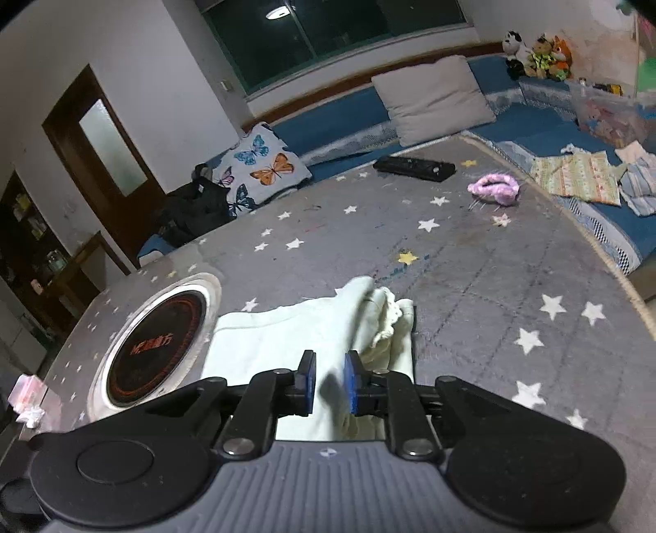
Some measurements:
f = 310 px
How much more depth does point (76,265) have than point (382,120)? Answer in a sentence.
From the viewpoint, point (76,265) is farther than point (382,120) by approximately 0.40 m.
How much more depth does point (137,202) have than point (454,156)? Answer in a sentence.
From the viewpoint, point (137,202) is farther than point (454,156) by approximately 1.96 m.
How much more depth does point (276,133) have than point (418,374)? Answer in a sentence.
From the viewpoint, point (276,133) is farther than point (418,374) by approximately 1.56 m.
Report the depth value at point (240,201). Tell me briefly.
The picture puts point (240,201) at a depth of 1.63 m.
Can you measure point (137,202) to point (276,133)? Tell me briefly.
Going straight from point (137,202) to point (276,133) covers 1.62 m.
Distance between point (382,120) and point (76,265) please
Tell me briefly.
distance from point (382,120) to point (76,265) is roughly 2.78 m
